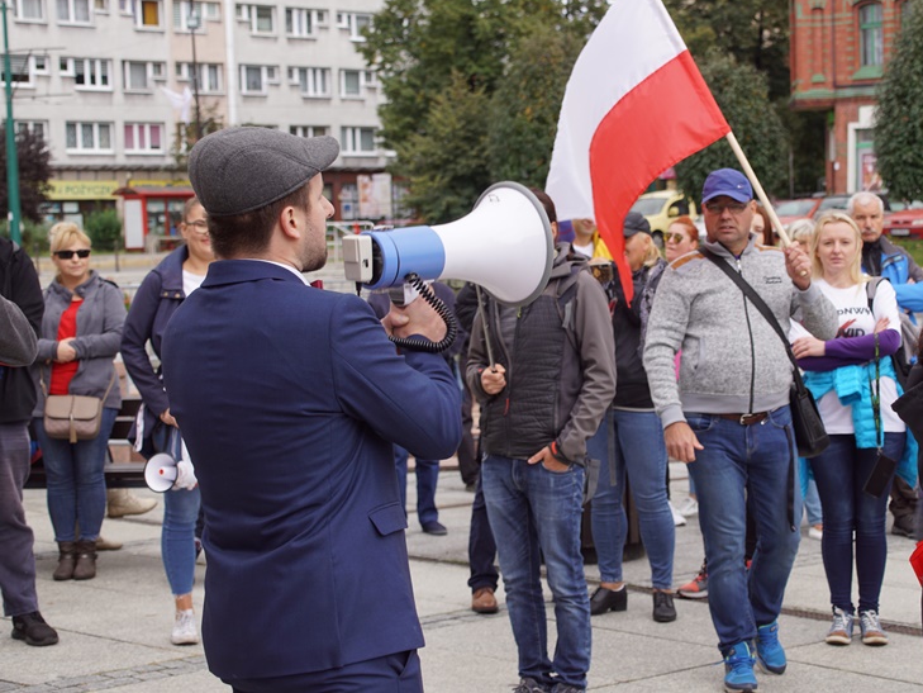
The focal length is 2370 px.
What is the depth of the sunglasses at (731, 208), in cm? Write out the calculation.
Edge pixels: (706, 208), (746, 207)
True span ~ 14.1 cm
Span in the image = sqrt((746 - 706)**2 + (208 - 207)**2) = 40 px
Distance = focal length * true span / span in the image = 2370 * 14.1 / 40 = 835.4 cm
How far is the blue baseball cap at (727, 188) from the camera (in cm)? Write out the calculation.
Edge pixels: (701, 192), (753, 192)
True span ~ 18.2 cm
Span in the image = 753 - 701 = 52 px
Distance = focal length * true span / span in the image = 2370 * 18.2 / 52 = 829.5 cm
